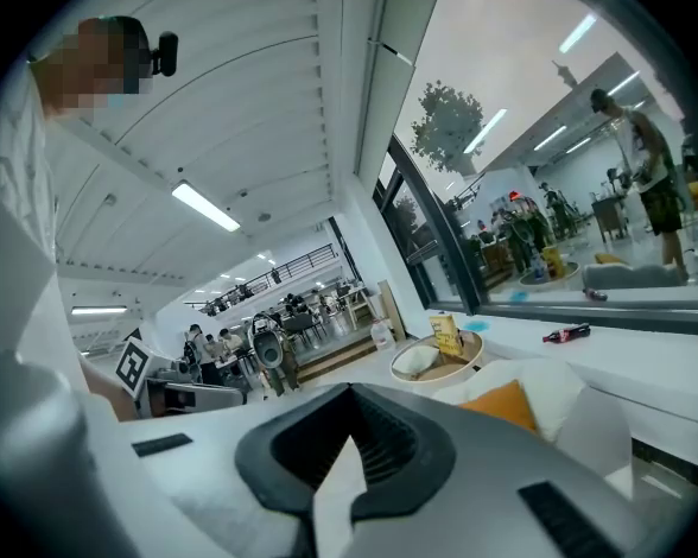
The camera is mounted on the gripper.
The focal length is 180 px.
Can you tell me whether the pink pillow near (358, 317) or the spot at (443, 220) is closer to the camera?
Pink pillow not found.

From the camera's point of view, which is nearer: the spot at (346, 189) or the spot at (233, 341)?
The spot at (346, 189).

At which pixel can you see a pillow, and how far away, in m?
(503, 406), 0.38 m

